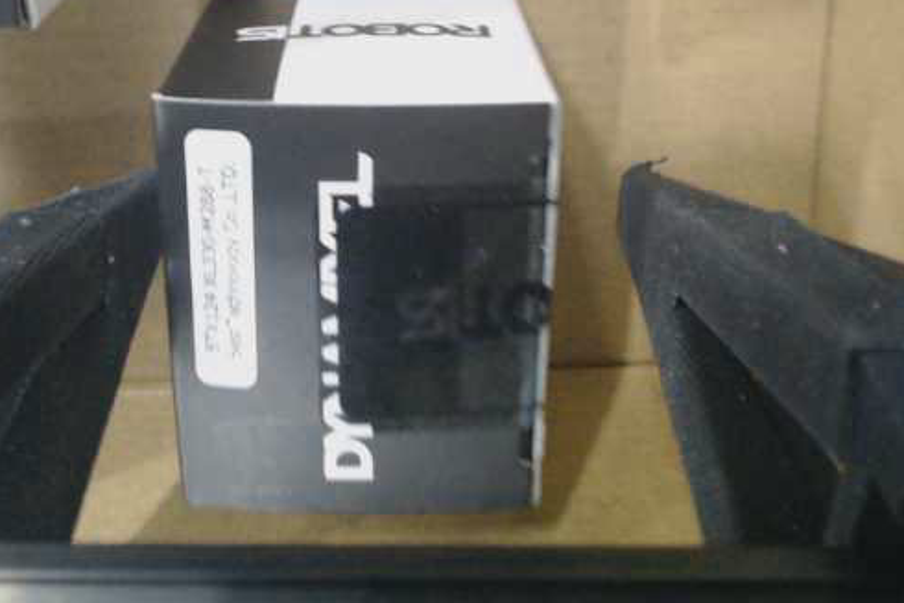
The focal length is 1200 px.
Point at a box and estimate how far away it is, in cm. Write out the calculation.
Location: (358, 146)
Edges: (168, 252), (552, 252)
Apparent span = 552 - 168 = 384 px
Physical span: about 4.5 cm
Distance from the camera = focal length * physical span / apparent span = 1200 * 4.5 / 384 = 14.1 cm
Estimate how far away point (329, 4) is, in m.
0.18
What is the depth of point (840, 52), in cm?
18.5
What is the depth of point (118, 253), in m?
0.14
